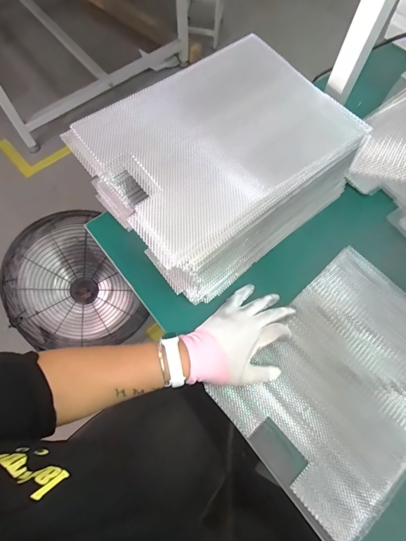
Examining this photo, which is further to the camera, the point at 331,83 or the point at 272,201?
the point at 331,83

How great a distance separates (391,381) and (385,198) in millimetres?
309

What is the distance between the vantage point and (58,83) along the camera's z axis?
1658 mm

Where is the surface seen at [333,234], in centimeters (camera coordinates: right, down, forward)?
(25.4, -6.9, 62.9)

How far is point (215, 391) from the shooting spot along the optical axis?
451mm

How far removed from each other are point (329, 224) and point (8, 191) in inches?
58.17

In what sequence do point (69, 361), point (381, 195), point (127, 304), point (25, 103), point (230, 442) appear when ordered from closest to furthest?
point (69, 361) → point (381, 195) → point (230, 442) → point (127, 304) → point (25, 103)

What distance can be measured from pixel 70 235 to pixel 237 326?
67.1 centimetres

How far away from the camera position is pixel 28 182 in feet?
4.985

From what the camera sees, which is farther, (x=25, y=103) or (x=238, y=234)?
(x=25, y=103)

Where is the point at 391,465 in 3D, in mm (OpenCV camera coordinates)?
(242, 251, 415)

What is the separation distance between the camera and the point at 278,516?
22.59 inches

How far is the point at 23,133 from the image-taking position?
4.401 ft

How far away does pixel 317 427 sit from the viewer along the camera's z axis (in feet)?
1.443

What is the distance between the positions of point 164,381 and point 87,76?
1.824 meters

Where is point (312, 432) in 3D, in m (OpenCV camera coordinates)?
(0.148, 0.218, 0.437)

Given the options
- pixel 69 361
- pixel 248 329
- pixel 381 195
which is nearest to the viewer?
pixel 69 361

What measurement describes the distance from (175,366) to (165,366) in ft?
0.040

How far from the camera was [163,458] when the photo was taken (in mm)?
523

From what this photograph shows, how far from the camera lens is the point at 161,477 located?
1.681 ft

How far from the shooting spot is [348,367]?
1.566 feet

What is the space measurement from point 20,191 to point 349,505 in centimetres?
165.1
